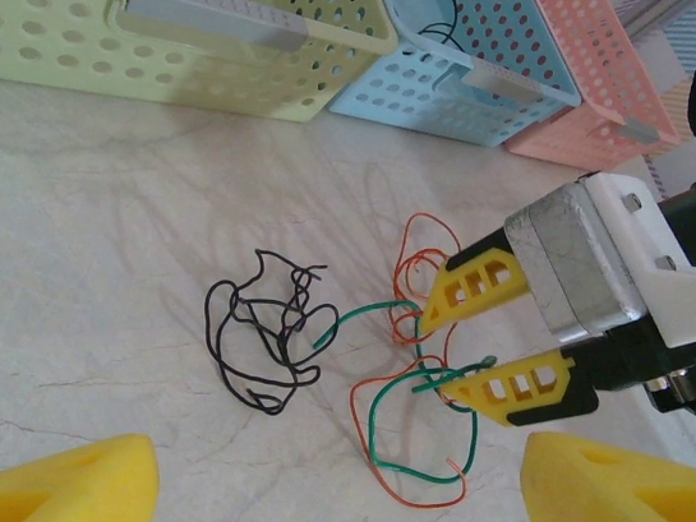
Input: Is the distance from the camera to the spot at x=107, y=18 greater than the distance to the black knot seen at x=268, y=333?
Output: no
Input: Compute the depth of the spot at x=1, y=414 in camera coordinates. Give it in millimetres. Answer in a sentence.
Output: From where the picture was taken, the spot at x=1, y=414 is about 174 millimetres away.
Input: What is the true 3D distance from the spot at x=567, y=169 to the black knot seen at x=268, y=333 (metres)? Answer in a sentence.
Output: The direct distance between the spot at x=567, y=169 and the black knot seen at x=268, y=333 works out to 0.421 metres.
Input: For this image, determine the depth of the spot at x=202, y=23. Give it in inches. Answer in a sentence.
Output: The distance from the camera to the spot at x=202, y=23 is 8.2 inches.
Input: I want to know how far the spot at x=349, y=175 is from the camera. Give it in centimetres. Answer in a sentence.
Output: The spot at x=349, y=175 sits 33.5 centimetres from the camera.
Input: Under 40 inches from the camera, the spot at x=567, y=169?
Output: yes
